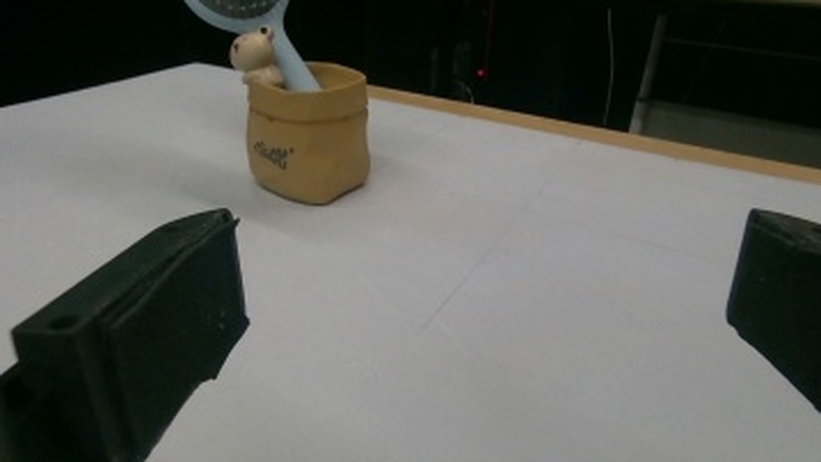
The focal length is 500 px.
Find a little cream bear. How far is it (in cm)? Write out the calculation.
Location: (252, 51)
Edges: (249, 33), (258, 80)
Size in pixels = sqrt((258 - 249)**2 + (80 - 33)**2) = 48 px
True size ~ 2.9 cm
Distance from the camera = focal length * true size / size in pixels = 500 * 2.9 / 48 = 30.2 cm
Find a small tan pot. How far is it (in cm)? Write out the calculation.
Location: (307, 126)
Edges: (248, 132), (364, 132)
Size in pixels = 364 - 248 = 116 px
True size ~ 7.6 cm
Distance from the camera = focal length * true size / size in pixels = 500 * 7.6 / 116 = 32.8 cm
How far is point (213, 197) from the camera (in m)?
0.334
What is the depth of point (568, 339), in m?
0.229
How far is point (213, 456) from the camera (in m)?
0.172
